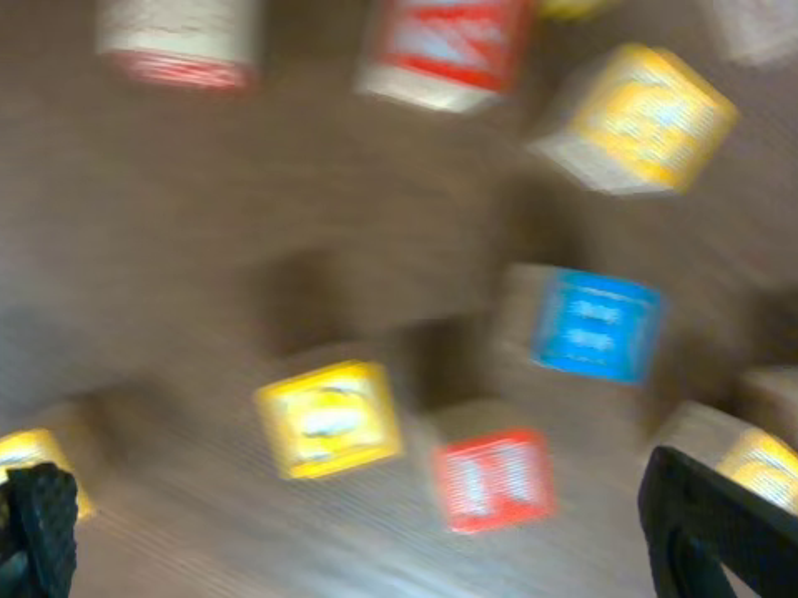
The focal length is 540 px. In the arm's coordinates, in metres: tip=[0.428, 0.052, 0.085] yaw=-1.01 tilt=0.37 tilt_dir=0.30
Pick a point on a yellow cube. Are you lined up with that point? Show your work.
Yellow cube: at (328, 414)
Going straight down, the gripper lands at: (313, 386)
Offset right in the image ≈ 0.005 m
Offset up in the image ≈ -0.009 m
Image right, in the arm's axes = (cos(yaw), sin(yaw)) = (cos(-1.01), sin(-1.01)) = (0.532, -0.847)
Image up, in the arm's axes = (-sin(yaw), cos(yaw)) = (0.847, 0.532)
Move = offset right × image right + offset up × image up = 0.005 × (0.532, -0.847) + (-0.009) × (0.847, 0.532) = (-0.005, -0.009) m
Goal = tip + move = (0.428, 0.052) + (-0.005, -0.009) = (0.423, 0.043) m
Length of the move = √((-0.005)² + (-0.009)²) = 0.010 m
Lined up (within 0.02 m)? 0.010 < 0.02, so yes
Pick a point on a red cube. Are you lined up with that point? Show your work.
Red cube: at (491, 479)
Going straight down, the gripper lands at: (313, 386)
Offset right in the image ≈ 0.057 m
Offset up in the image ≈ -0.030 m
Image right, in the arm's axes = (cos(yaw), sin(yaw)) = (cos(-1.01), sin(-1.01)) = (0.532, -0.847)
Image up, in the arm's axes = (-sin(yaw), cos(yaw)) = (0.847, 0.532)
Move = offset right × image right + offset up × image up = 0.057 × (0.532, -0.847) + (-0.030) × (0.847, 0.532) = (0.005, -0.064) m
Goal = tip + move = (0.428, 0.052) + (0.005, -0.064) = (0.433, -0.012) m
Length of the move = √(0.005² + (-0.064)²) = 0.064 m
Lined up (within 0.02 m)? 0.064 ≥ 0.02, so no
